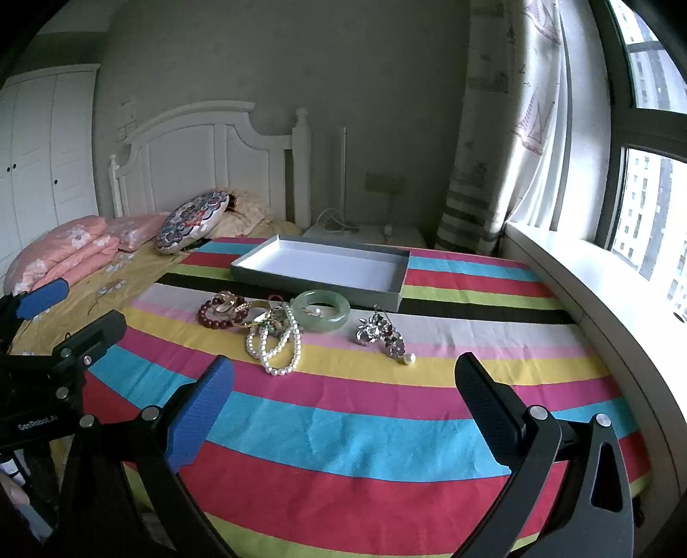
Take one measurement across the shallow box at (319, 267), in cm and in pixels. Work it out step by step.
Physical span ≈ 29.3 cm
Endpoints: (243, 255), (402, 281)
Span in the image = √((402 - 243)² + (281 - 255)²) = 161 px
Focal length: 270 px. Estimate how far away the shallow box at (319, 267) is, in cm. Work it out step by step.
Distance from the camera = focal length · physical span / span in the image = 270 · 29.3 / 161 = 49.1 cm
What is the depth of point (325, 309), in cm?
37.9
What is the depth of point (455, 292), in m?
0.432
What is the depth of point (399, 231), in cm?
117.4
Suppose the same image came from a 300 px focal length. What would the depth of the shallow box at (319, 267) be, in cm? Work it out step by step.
Distance from the camera = focal length · physical span / span in the image = 300 · 29.3 / 161 = 54.6 cm
